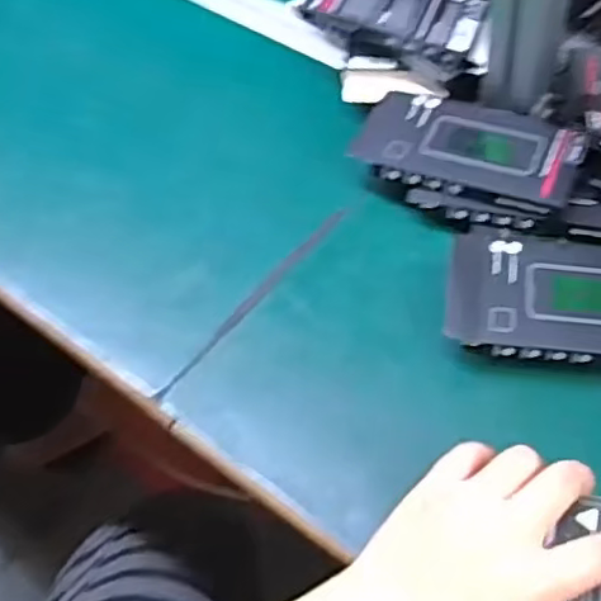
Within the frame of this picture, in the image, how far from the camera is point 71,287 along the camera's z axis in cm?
53.0

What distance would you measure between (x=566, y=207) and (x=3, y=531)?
91.6cm

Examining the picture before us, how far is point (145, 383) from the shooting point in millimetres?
476

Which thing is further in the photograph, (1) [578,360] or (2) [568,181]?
(2) [568,181]

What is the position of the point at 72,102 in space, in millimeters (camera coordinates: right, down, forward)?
(-176, -158, 633)

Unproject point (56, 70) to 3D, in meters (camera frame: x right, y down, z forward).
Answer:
(-0.195, -0.188, 0.650)

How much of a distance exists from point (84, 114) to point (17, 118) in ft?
0.157

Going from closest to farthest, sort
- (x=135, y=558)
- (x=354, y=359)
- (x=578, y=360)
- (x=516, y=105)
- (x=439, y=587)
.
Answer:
(x=439, y=587), (x=578, y=360), (x=354, y=359), (x=516, y=105), (x=135, y=558)

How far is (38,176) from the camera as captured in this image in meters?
0.593

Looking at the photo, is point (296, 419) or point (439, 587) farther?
point (296, 419)

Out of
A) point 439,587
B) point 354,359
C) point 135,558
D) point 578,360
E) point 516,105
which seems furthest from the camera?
point 135,558

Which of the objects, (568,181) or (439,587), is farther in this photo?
(568,181)

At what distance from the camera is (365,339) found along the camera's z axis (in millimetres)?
478

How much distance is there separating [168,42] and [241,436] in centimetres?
37.0

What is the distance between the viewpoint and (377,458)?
0.438m

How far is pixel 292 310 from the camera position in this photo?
49.8cm

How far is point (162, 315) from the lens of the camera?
1.673ft

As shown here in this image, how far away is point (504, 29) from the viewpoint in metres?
0.479

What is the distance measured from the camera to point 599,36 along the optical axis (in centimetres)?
52.2

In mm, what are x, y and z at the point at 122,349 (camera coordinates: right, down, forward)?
(-102, 26, 494)

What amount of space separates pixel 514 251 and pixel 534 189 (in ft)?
0.153

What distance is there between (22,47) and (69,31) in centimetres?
3.9

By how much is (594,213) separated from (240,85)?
311 millimetres
